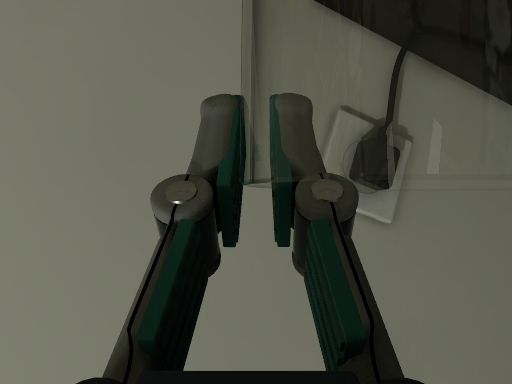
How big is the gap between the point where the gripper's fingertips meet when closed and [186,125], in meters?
0.234

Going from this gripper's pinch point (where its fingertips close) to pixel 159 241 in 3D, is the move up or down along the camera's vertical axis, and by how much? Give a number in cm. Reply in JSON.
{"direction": "down", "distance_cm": 2.4}

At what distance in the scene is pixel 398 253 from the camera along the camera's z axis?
413 mm

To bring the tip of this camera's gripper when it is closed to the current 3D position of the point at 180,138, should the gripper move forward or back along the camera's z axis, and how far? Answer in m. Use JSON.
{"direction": "forward", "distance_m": 0.220}

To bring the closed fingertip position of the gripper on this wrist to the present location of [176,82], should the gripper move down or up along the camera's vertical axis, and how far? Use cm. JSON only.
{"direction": "up", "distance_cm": 7.8}

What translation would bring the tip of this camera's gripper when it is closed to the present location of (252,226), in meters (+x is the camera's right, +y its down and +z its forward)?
(-0.003, 0.042, 0.234)

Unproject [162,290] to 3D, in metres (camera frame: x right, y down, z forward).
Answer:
(-0.018, 0.019, 0.084)

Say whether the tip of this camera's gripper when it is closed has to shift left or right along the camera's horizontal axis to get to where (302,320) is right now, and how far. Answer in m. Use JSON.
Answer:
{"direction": "right", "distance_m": 0.040}

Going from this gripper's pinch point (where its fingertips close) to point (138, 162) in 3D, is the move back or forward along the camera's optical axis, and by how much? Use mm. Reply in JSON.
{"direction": "forward", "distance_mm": 208}

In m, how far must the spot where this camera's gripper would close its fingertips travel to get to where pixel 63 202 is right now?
0.238

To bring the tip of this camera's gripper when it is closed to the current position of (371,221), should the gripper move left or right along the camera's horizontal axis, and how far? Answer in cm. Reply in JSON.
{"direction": "right", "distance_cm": 10.8}

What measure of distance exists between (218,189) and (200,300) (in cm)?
2.7

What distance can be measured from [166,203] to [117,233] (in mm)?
251

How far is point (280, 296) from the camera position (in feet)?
1.221

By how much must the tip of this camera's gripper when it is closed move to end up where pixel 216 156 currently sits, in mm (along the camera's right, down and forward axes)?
(-11, 3, -23)

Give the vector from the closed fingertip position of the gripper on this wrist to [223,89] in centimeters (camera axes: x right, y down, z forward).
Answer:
(-2.8, -7.5, 23.5)

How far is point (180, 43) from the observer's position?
362mm

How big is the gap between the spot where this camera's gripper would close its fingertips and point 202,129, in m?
0.020

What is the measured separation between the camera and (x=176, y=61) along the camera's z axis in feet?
1.181

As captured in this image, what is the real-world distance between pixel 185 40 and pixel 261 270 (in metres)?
0.204
